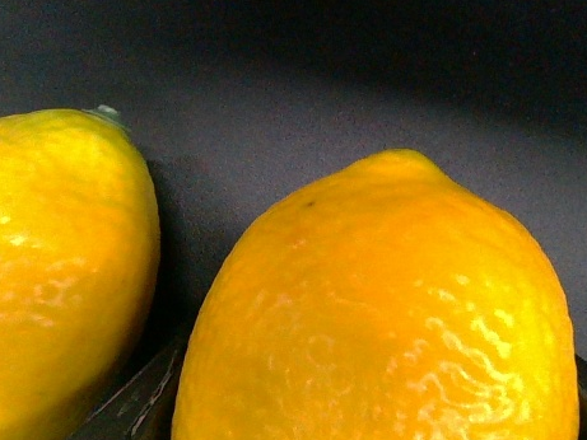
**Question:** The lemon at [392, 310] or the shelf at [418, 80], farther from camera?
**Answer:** shelf

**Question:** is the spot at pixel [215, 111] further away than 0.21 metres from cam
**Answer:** no

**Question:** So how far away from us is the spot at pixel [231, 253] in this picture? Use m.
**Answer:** 0.079

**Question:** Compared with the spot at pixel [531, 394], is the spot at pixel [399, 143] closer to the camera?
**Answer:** no

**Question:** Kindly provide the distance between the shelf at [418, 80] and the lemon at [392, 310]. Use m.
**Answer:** 0.082

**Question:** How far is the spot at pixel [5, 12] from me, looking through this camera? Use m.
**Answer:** 0.133

